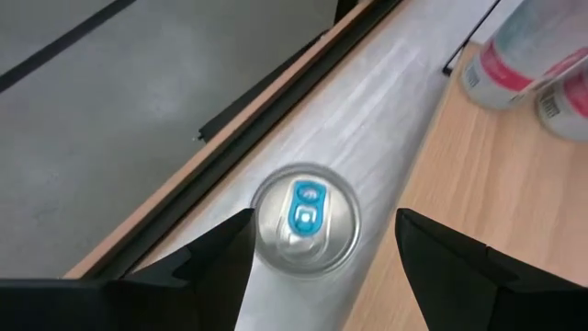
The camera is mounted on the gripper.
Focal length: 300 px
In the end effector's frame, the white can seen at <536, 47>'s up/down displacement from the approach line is 64 mm up.
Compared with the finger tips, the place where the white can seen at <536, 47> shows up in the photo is higher.
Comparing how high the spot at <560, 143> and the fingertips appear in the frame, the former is higher.
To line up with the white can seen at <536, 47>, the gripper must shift right.
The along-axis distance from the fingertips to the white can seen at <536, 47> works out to 120 mm.
